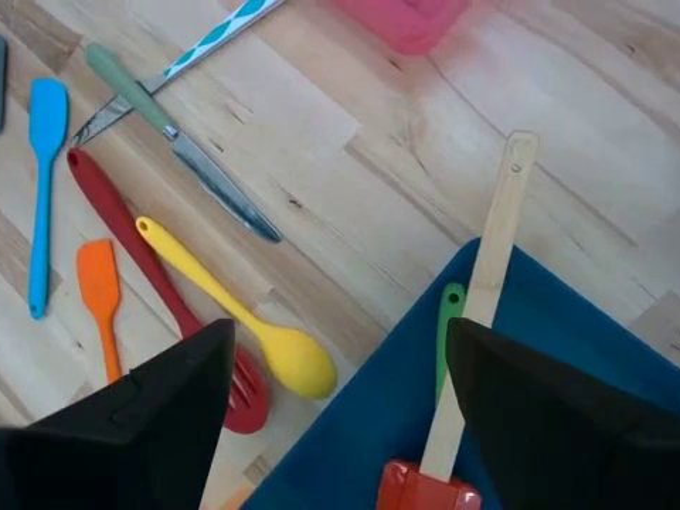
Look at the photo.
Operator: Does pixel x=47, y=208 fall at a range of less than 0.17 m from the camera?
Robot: No
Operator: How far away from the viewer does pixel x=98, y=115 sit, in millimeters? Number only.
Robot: 363
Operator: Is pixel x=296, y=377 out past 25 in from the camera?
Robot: No
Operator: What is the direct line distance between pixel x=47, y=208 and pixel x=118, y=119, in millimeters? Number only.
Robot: 103
